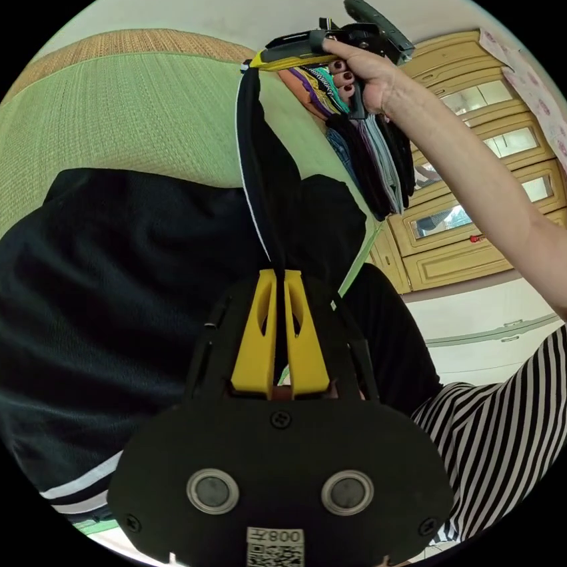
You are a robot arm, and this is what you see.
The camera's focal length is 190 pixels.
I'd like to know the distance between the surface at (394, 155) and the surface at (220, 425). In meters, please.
0.897 m
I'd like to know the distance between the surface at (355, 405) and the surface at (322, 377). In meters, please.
0.018 m
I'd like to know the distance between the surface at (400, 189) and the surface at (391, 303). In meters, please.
0.516 m
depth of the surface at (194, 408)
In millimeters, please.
49 mm
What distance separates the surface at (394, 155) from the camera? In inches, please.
22.5 in
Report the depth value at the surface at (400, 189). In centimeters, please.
64.1 cm
